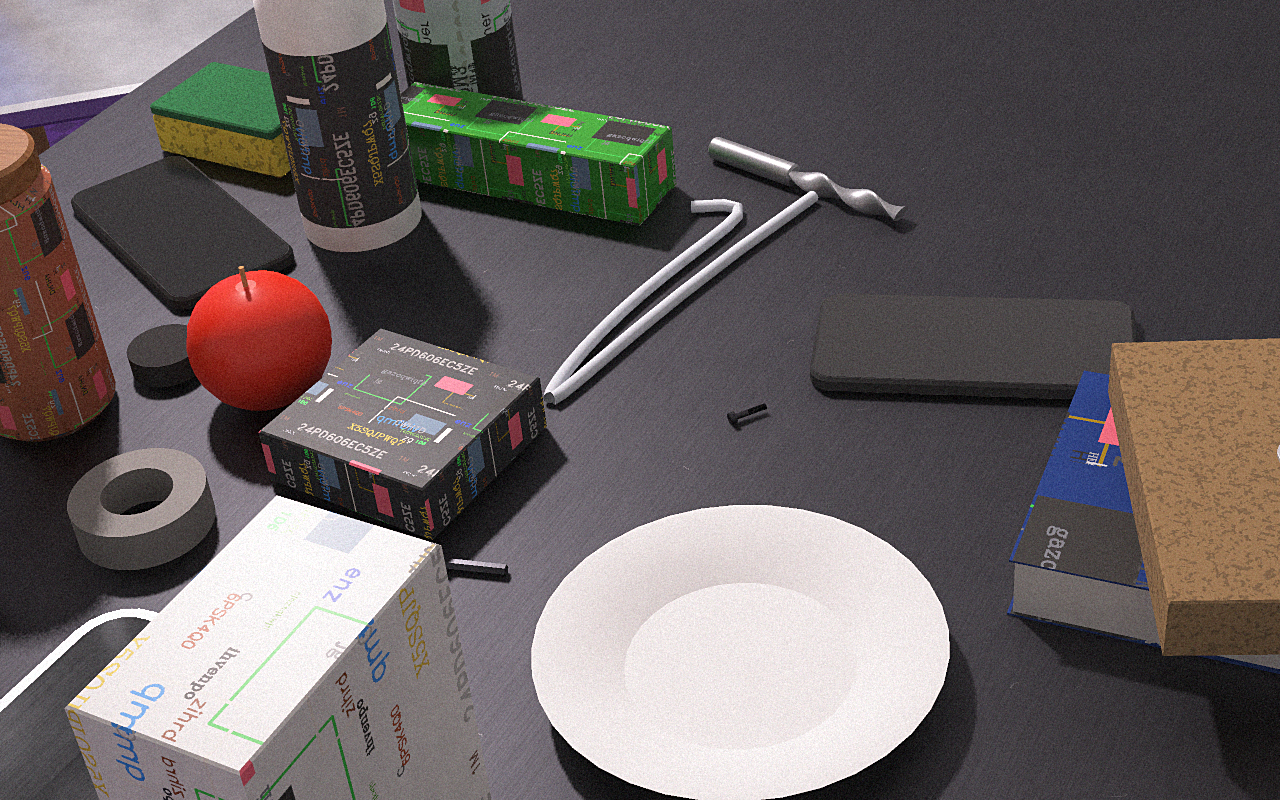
Tell me how far into the scene the spot at (507,154) sits, measured from the camera. (Unit: centimetres) Round it. -> Roughly 102cm
What depth does the camera see the box @ (404,431) at (centimetres)? Round it. -> Roughly 83cm
whats closer to the camera the spot at (1183,741) or the spot at (916,529) -> The spot at (1183,741)
